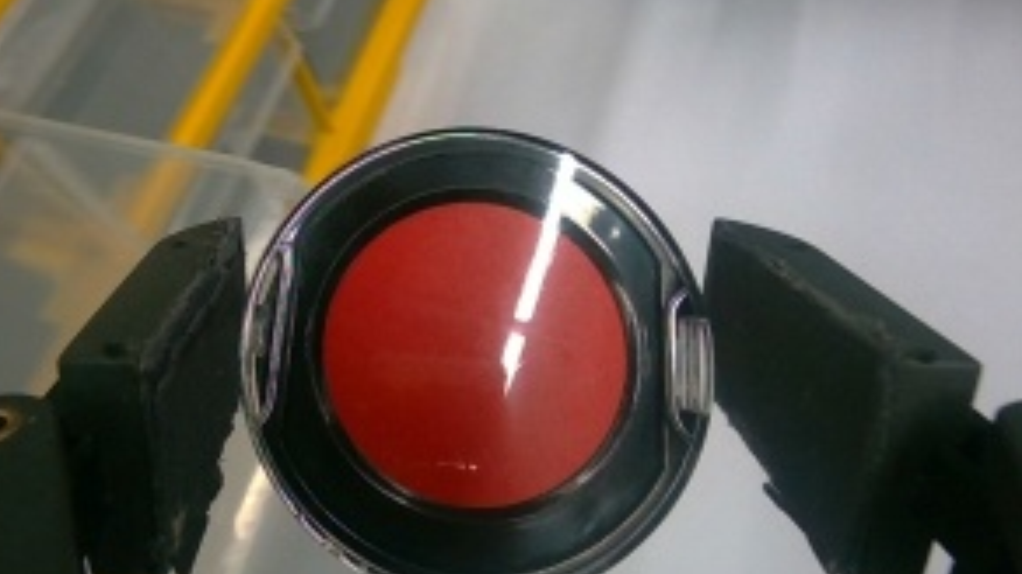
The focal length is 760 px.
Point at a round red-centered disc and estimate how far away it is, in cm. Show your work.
Location: (474, 337)
Edge pixels: (323, 355), (624, 355)
Size in pixels = 624 - 323 = 301 px
True size: about 3.3 cm
Distance = focal length * true size / size in pixels = 760 * 3.3 / 301 = 8.3 cm
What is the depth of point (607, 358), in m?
0.083
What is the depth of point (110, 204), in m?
0.195
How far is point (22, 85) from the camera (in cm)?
19.7
